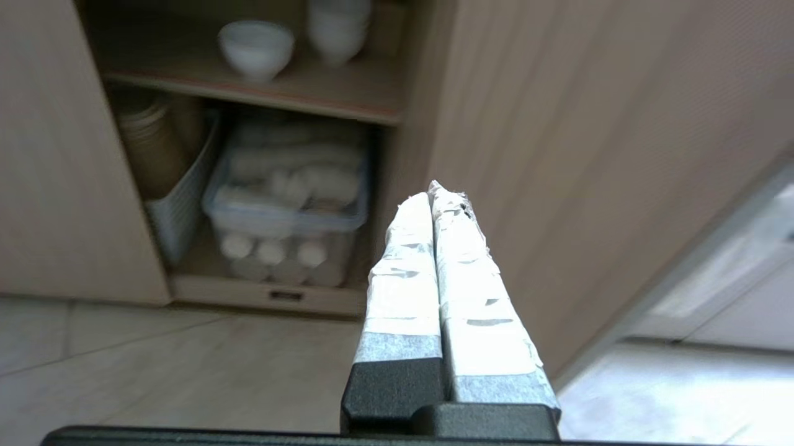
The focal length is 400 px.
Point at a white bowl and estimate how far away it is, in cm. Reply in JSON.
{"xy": [257, 42], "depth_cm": 72.0}
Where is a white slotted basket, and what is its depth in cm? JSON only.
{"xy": [175, 211], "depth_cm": 80.9}
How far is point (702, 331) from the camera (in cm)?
108.4
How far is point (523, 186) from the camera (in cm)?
26.9
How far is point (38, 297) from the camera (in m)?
0.86
